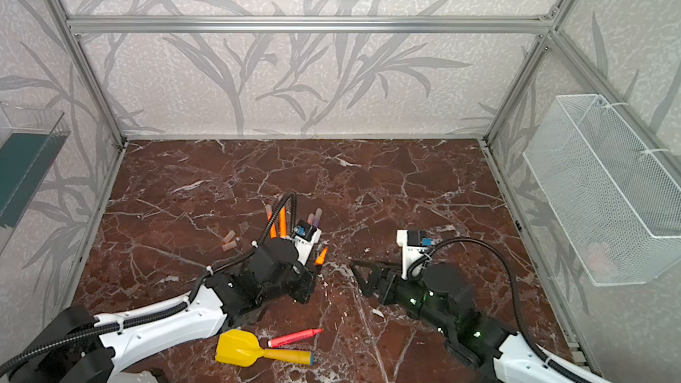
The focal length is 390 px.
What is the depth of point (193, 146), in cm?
122.0
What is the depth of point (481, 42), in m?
1.03
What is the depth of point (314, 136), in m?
1.27
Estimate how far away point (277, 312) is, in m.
0.88
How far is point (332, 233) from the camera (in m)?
1.02
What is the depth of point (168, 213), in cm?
106.1
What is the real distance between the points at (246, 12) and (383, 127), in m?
0.56
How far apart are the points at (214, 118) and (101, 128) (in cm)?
34.0
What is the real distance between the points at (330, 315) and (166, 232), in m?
0.47
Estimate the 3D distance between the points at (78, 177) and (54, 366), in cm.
72.1
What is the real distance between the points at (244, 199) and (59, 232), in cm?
47.0
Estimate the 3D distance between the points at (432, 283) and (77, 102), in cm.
97.8
